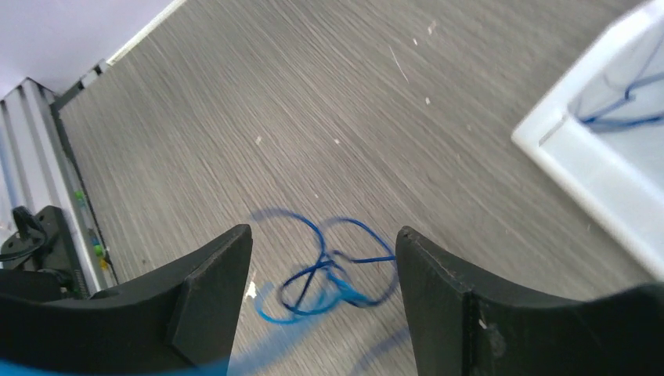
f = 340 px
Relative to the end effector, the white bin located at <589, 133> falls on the right.
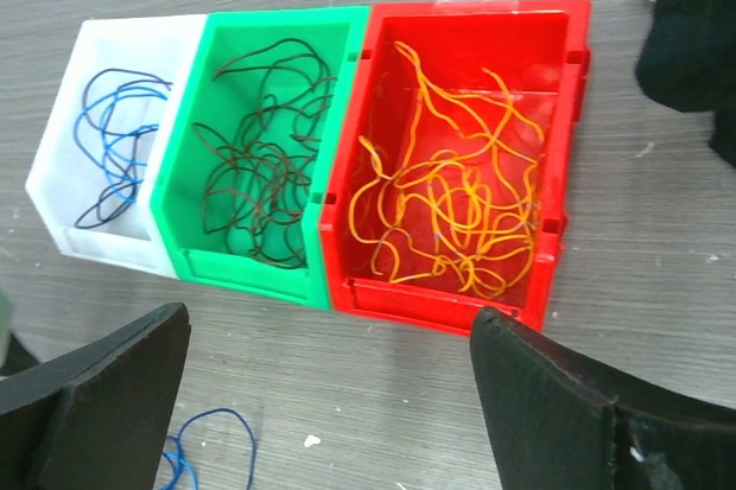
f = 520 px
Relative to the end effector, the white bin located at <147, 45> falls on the left.
